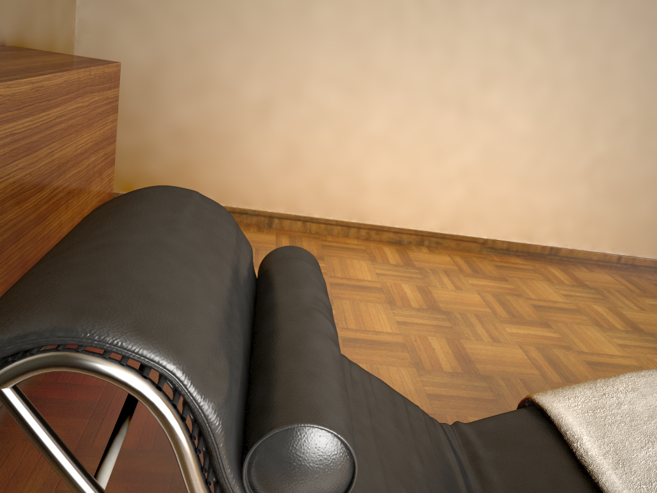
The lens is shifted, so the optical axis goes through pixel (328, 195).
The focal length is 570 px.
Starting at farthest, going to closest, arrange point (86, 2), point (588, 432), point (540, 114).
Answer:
point (540, 114)
point (86, 2)
point (588, 432)

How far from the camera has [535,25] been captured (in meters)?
3.20

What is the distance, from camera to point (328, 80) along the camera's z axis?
318 centimetres

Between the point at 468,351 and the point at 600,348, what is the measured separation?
2.24 feet

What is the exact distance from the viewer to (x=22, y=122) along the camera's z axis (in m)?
1.44

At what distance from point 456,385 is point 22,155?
1.59 metres

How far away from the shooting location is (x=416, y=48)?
318 cm

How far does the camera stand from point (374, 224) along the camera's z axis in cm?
344

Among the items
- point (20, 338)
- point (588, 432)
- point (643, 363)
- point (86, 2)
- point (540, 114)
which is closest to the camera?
point (20, 338)

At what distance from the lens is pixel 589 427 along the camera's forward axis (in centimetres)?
116

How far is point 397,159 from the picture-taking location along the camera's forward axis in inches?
132

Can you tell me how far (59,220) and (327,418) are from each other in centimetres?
147

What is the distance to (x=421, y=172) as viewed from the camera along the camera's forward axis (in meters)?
3.38

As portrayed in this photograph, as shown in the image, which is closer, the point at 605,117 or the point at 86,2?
the point at 86,2

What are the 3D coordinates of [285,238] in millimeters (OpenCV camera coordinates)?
(-244, 246, 3244)

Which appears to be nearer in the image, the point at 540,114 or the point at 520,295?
the point at 520,295

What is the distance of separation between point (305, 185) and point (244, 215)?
402 mm

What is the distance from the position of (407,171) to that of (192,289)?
8.97 ft

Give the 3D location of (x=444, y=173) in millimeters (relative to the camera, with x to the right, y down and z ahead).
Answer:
(697, -131, 3394)

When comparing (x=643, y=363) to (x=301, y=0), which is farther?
(x=301, y=0)

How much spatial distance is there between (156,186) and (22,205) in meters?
0.66

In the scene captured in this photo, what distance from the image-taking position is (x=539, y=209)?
3513 mm

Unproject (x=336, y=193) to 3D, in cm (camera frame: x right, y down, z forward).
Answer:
(5, -1, 337)
